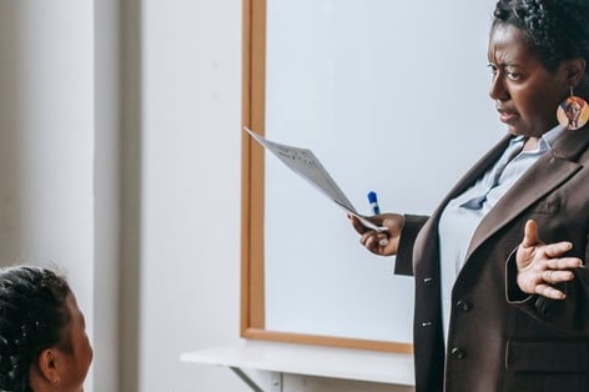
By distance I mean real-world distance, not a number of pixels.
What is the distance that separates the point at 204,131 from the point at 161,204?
0.82 feet

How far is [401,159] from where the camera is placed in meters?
3.89

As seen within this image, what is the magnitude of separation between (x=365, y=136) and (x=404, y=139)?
0.11m

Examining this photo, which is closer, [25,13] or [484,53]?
[484,53]

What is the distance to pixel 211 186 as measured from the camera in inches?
167

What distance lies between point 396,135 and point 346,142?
0.14 m

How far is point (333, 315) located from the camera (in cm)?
402

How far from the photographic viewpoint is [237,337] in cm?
423

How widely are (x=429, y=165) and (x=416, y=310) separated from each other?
40 cm

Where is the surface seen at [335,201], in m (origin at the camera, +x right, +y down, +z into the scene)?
(0.10, 0.01, 3.75)

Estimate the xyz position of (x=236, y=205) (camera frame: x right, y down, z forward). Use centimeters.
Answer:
(-16, 3, 419)

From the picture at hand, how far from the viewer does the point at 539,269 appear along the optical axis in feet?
10.3

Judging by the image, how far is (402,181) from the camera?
388cm

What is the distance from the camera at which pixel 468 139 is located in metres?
3.78

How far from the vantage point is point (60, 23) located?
436 cm

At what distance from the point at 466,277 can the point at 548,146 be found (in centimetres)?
37

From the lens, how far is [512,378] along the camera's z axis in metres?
3.24

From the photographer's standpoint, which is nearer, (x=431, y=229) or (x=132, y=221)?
(x=431, y=229)

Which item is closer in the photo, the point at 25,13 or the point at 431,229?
the point at 431,229

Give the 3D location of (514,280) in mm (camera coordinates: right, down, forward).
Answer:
(452, 174, 3224)

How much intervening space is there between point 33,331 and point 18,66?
2513 millimetres
